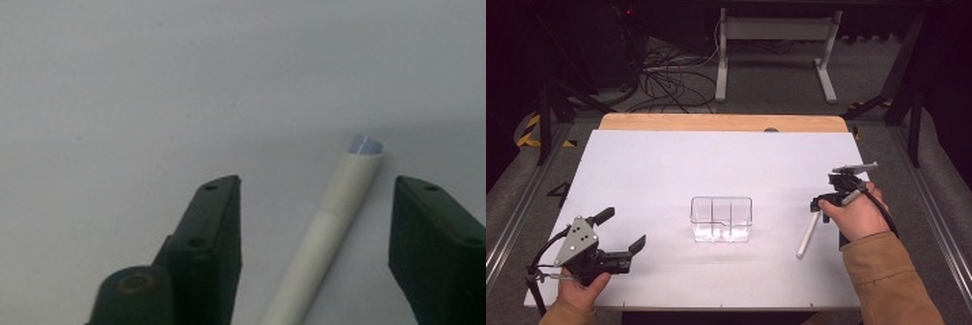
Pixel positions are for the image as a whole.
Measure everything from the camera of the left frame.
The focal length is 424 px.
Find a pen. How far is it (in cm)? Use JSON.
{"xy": [317, 240], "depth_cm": 14.1}
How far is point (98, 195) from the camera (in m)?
0.17
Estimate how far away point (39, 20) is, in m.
0.18
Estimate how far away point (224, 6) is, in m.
0.17
